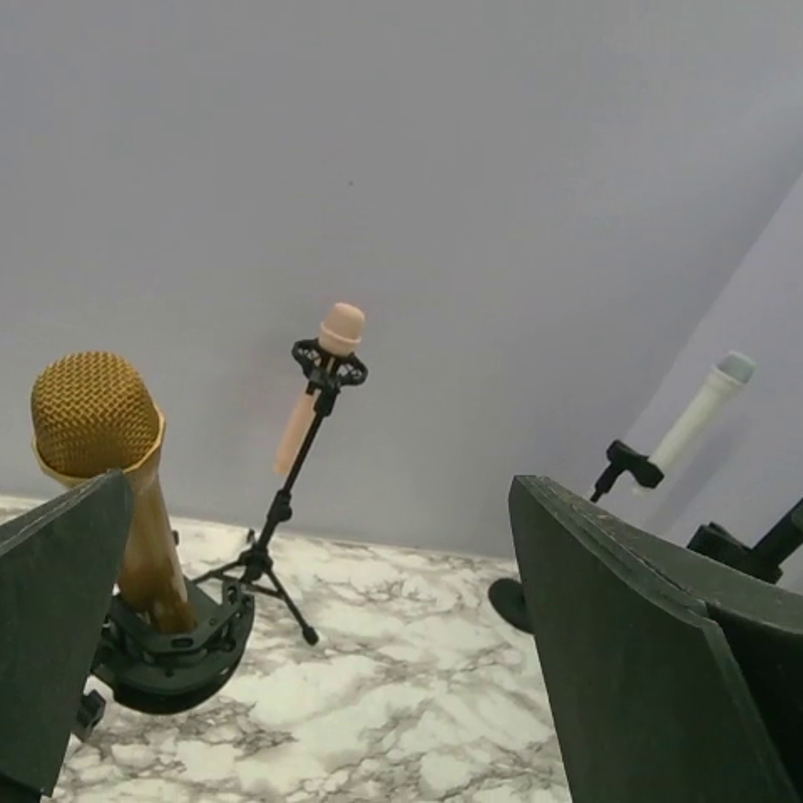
Input: Looking down the gripper's axis, how far ahead of the tips is the microphone seen at 97,419?
Output: 6.4 centimetres
Input: Left or right: which way must the jaws travel to line up with the microphone seen at 97,419?
Output: left
